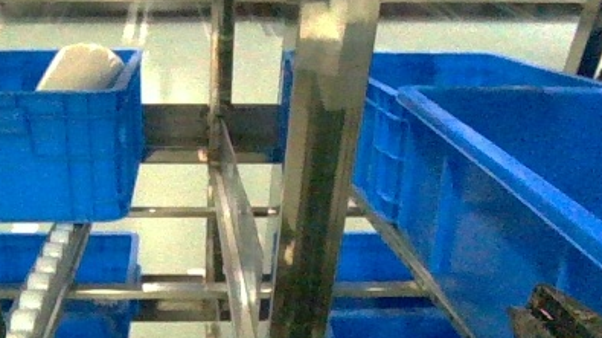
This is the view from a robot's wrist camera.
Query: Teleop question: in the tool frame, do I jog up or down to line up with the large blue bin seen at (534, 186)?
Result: down
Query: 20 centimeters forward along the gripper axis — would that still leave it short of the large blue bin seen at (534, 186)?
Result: yes
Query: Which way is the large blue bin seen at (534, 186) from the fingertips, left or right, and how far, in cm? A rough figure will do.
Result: right 21 centimeters
